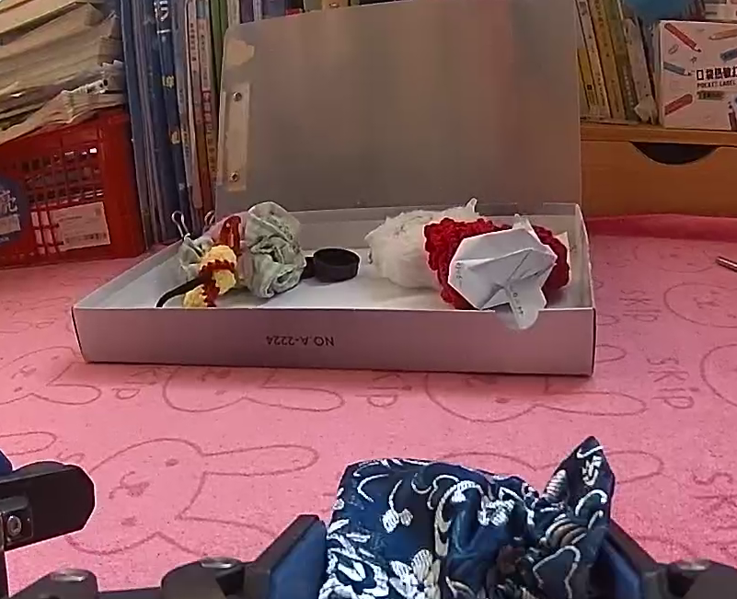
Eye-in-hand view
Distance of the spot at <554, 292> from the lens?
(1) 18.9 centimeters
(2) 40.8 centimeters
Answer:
(2) 40.8 centimeters
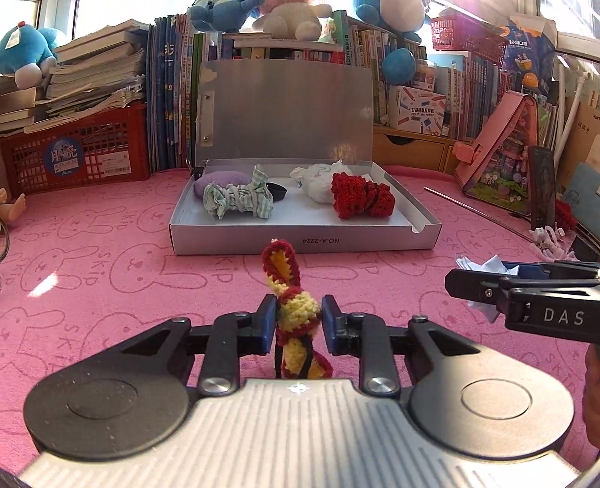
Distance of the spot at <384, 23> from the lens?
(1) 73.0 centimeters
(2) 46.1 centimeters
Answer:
(2) 46.1 centimeters
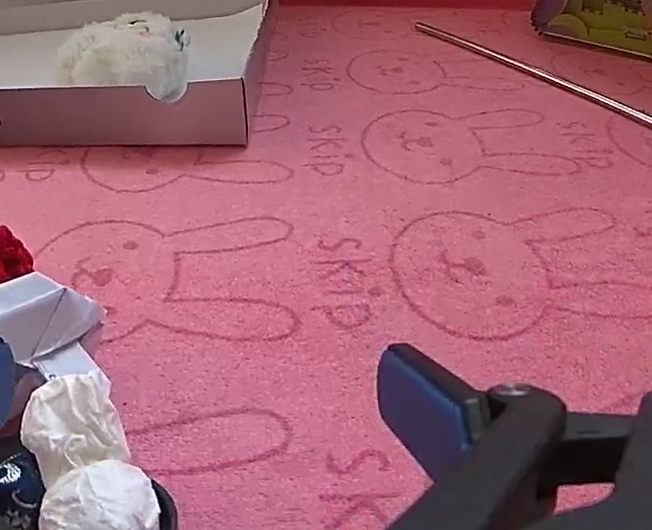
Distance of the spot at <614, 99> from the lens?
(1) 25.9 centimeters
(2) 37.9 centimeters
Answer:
(2) 37.9 centimeters
